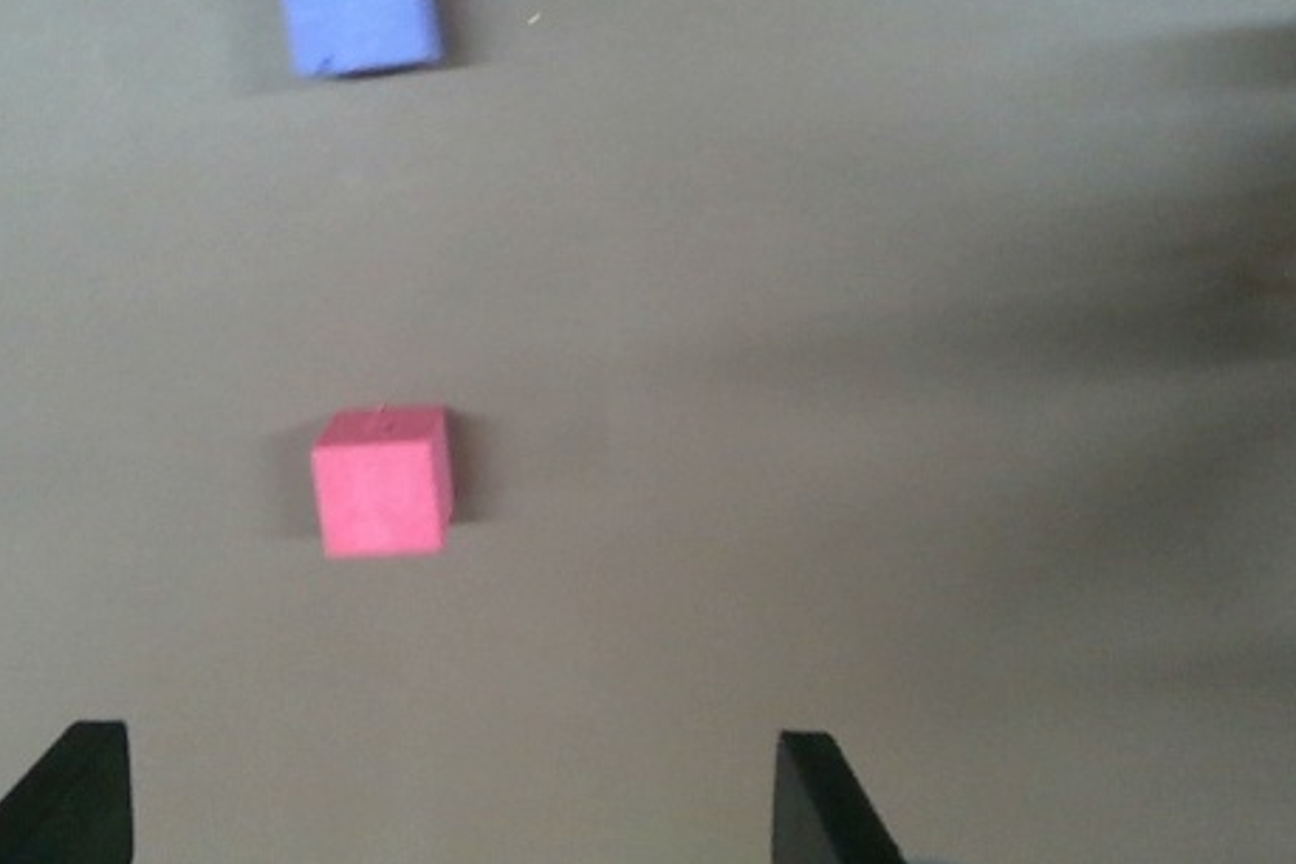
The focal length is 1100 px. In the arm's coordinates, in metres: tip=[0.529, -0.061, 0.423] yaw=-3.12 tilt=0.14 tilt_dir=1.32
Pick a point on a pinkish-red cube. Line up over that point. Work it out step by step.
Pinkish-red cube: at (382, 475)
Where the gripper would land: (534, 315)
Error right in the picture ≈ -0.076 m
Error up in the picture ≈ -0.071 m
Picture right, in the arm's axes = (cos(yaw), sin(yaw)) = (cos(-3.12), sin(-3.12)) = (-1.000, -0.022)
Picture up, in the arm's axes = (-sin(yaw), cos(yaw)) = (0.022, -1.000)
Move = error right * picture right + error up * picture up = -0.076 * (-1.000, -0.022) + (-0.071) * (0.022, -1.000) = (0.074, 0.073) m
New position = tip + move = (0.529, -0.061) + (0.074, 0.073) = (0.603, 0.012) m
Length of the move = sqrt(0.074^2 + 0.073^2) = 0.104 m
Lined up before moving (within 0.02 m)? 0.104 >= 0.02, so no
